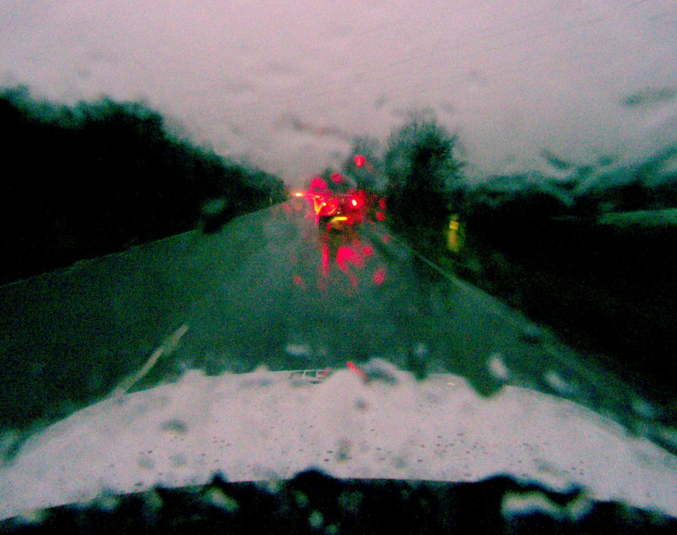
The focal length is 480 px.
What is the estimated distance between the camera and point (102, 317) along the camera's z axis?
6145 millimetres

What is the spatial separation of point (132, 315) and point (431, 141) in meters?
29.9

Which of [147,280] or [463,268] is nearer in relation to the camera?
[147,280]

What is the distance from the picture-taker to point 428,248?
479 inches

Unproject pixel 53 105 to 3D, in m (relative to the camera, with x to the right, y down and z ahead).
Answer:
(-11.79, -6.65, 18.71)

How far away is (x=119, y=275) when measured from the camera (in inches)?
352

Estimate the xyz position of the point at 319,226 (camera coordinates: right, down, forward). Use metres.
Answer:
(-0.62, -1.58, 17.71)

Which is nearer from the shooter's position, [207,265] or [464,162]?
[207,265]

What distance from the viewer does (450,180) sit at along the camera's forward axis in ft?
109

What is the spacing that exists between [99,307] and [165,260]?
4.53 meters

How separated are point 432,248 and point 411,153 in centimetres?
2686

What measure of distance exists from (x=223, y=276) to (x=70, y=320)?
11.0ft

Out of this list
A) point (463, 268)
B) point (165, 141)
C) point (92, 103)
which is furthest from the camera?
point (165, 141)

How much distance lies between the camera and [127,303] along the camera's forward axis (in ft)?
23.0

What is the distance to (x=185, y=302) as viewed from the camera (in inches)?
267

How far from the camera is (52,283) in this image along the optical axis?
8.23 m

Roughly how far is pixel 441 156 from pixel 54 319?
29.9 meters

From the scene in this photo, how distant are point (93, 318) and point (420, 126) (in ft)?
112

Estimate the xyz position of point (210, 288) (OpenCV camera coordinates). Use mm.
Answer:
(-2076, 313, 7967)

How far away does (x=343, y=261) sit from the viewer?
17997 millimetres

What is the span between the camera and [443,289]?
1170cm

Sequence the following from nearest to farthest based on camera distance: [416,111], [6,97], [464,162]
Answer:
1. [6,97]
2. [464,162]
3. [416,111]
